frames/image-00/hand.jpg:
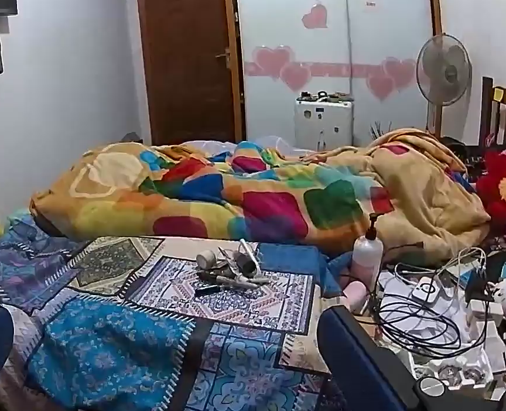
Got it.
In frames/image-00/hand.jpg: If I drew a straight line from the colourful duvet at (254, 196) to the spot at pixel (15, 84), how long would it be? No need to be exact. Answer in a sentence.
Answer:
In the real scene, the colourful duvet at (254, 196) and the spot at pixel (15, 84) are separated by 149 centimeters, point to point.
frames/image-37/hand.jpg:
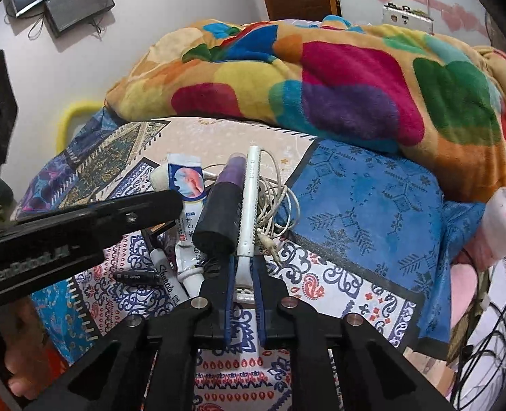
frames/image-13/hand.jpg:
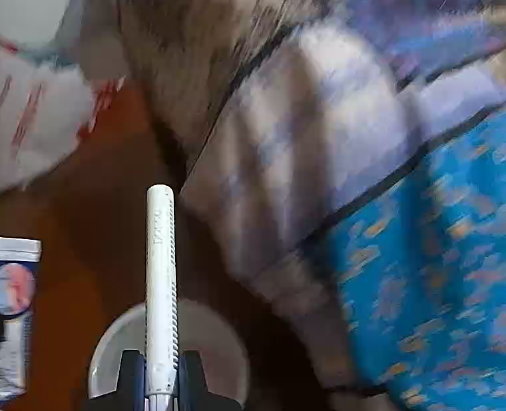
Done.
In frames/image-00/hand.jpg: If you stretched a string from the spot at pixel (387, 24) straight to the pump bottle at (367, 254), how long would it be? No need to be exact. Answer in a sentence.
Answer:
A string stretched from the spot at pixel (387, 24) to the pump bottle at (367, 254) would measure 214 centimeters.
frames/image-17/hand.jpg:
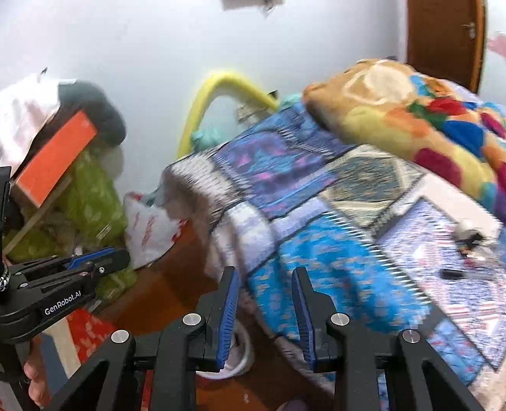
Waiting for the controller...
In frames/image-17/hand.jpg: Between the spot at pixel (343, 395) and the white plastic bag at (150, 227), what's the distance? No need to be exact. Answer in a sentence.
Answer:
The vector from the spot at pixel (343, 395) to the white plastic bag at (150, 227) has a length of 100 centimeters.
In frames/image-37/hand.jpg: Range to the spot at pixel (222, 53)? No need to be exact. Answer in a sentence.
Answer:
The distance from the camera to the spot at pixel (222, 53) is 39 centimeters.
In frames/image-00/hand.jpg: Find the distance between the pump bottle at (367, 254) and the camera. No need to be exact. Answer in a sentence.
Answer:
The depth of the pump bottle at (367, 254) is 79 centimeters.
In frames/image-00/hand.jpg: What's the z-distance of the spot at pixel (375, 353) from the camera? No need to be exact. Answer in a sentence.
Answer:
The camera's distance to the spot at pixel (375, 353) comes out to 10 centimeters.
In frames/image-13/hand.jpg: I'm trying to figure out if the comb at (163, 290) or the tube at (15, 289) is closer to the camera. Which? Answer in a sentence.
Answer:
Of the comb at (163, 290) and the tube at (15, 289), the camera is closer to the comb.
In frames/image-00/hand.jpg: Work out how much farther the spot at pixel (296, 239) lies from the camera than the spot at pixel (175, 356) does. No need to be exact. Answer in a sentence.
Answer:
Relative to the camera, the spot at pixel (296, 239) is deeper than the spot at pixel (175, 356) by 33 centimeters.
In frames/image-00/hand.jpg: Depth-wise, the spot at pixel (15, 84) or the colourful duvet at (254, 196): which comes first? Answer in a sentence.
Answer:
Of the two, the spot at pixel (15, 84) and the colourful duvet at (254, 196), the one nearest the camera is the colourful duvet at (254, 196).
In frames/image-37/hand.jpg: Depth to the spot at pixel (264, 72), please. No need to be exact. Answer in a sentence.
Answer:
As far as I can tell, the spot at pixel (264, 72) is 26 centimeters from the camera.
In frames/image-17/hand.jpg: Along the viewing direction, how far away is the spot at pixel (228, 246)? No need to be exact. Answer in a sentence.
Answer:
The estimated depth of the spot at pixel (228, 246) from the camera is 44 centimeters.
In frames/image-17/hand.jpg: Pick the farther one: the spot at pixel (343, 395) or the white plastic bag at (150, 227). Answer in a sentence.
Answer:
Of the spot at pixel (343, 395) and the white plastic bag at (150, 227), the camera is farther from the white plastic bag at (150, 227).
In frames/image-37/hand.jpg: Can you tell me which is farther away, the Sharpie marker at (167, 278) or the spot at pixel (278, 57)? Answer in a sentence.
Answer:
Out of the Sharpie marker at (167, 278) and the spot at pixel (278, 57), the one further from the camera is the spot at pixel (278, 57).
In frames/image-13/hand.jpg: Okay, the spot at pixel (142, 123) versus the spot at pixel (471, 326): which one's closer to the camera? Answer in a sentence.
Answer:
Comparing the spot at pixel (142, 123) and the spot at pixel (471, 326), the smaller distance from the camera belongs to the spot at pixel (471, 326).
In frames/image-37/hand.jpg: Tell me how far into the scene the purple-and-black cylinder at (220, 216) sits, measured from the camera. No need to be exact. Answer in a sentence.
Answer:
Along the camera's viewing axis, the purple-and-black cylinder at (220, 216) is 12 centimeters out.
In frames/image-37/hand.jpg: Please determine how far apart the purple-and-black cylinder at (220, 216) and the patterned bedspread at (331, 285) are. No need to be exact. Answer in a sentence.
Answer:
The real-world distance between the purple-and-black cylinder at (220, 216) and the patterned bedspread at (331, 285) is approximately 8 centimeters.
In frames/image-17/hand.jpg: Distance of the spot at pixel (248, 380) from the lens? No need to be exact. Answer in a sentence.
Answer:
The spot at pixel (248, 380) is at a depth of 60 centimeters.
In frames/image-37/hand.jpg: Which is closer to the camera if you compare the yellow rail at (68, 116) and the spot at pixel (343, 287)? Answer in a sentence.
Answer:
Checking the yellow rail at (68, 116) against the spot at pixel (343, 287), the one with less depth is the spot at pixel (343, 287).
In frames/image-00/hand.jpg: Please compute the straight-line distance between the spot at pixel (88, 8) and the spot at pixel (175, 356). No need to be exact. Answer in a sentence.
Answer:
A string stretched from the spot at pixel (88, 8) to the spot at pixel (175, 356) would measure 260 centimeters.
